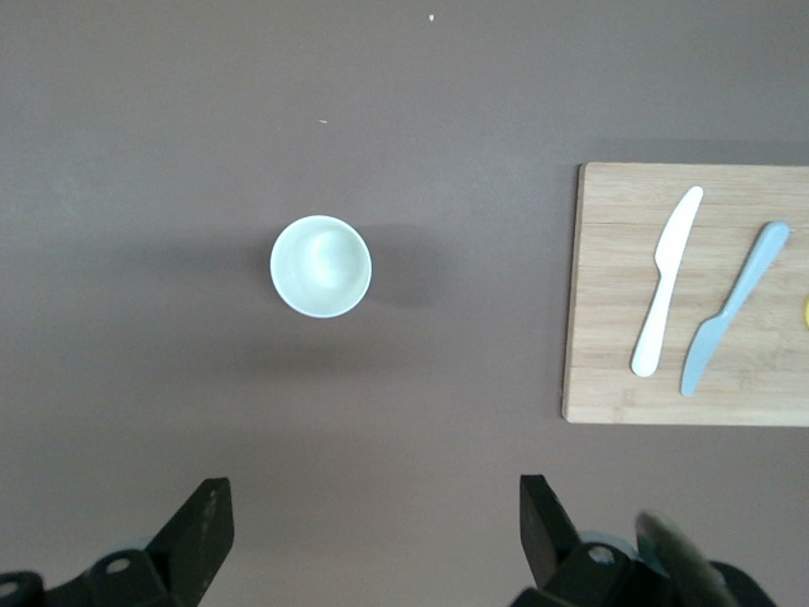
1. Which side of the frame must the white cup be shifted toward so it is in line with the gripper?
Right
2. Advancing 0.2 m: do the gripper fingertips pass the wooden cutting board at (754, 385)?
No
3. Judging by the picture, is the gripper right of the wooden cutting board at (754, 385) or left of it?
Left
